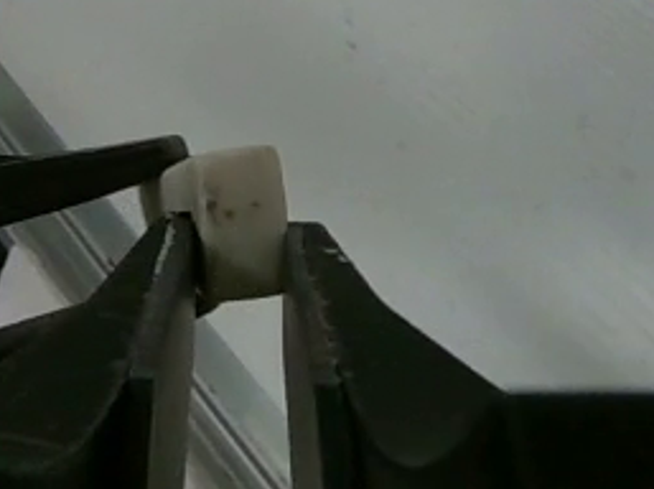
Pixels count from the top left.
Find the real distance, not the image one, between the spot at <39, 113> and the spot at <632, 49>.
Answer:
roughly 0.270 metres
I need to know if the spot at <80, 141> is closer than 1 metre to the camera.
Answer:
yes
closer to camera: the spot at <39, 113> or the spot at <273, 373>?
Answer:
the spot at <273, 373>
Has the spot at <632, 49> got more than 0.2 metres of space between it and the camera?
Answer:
yes
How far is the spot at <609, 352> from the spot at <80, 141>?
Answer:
roughly 0.236 metres
